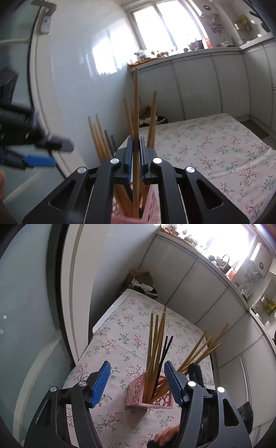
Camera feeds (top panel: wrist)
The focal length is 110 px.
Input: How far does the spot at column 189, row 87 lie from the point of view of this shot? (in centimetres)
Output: 83.8 centimetres
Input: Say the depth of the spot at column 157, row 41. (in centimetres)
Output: 140.2 centimetres
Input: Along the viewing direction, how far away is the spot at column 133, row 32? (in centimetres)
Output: 141.6 centimetres
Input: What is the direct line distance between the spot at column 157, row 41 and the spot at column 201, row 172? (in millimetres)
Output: 1796 millimetres
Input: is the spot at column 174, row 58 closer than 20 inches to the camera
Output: no
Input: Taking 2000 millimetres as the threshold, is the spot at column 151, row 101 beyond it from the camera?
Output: no
